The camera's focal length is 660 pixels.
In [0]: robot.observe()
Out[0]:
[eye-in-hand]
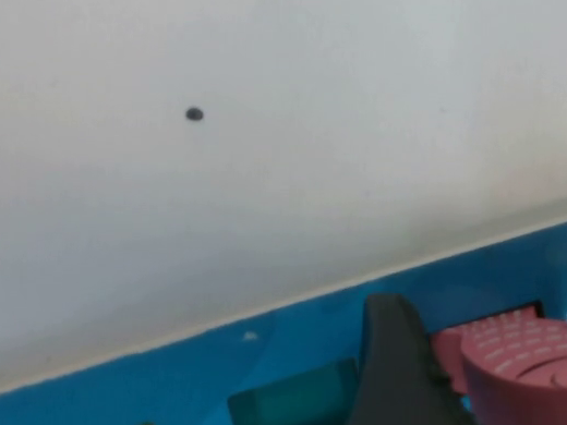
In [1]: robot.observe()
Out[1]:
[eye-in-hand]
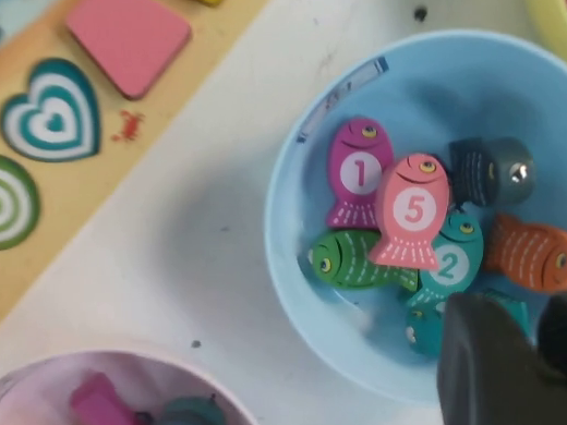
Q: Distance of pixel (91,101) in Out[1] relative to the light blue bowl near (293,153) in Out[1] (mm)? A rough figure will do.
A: From the light blue bowl near (293,153) in Out[1] to pixel (91,101) in Out[1] it is 78 mm.
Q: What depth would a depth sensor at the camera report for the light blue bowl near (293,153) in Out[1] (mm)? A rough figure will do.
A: The camera's distance to the light blue bowl near (293,153) in Out[1] comes out to 215 mm.
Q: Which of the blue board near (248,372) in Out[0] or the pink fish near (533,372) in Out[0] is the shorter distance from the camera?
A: Measured from the camera, the closer of the blue board near (248,372) in Out[0] and the pink fish near (533,372) in Out[0] is the pink fish.
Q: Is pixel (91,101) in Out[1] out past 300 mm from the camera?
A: no
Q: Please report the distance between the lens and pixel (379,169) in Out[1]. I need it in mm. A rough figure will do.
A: In camera coordinates, pixel (379,169) in Out[1] has a depth of 233 mm.
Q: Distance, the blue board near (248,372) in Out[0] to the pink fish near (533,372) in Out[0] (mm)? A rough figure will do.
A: The actual distance between the blue board near (248,372) in Out[0] and the pink fish near (533,372) in Out[0] is close to 53 mm.
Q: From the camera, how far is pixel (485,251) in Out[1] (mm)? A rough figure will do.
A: In camera coordinates, pixel (485,251) in Out[1] has a depth of 248 mm.
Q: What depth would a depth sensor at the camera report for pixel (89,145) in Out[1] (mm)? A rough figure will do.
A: The distance from the camera to pixel (89,145) in Out[1] is 239 mm.
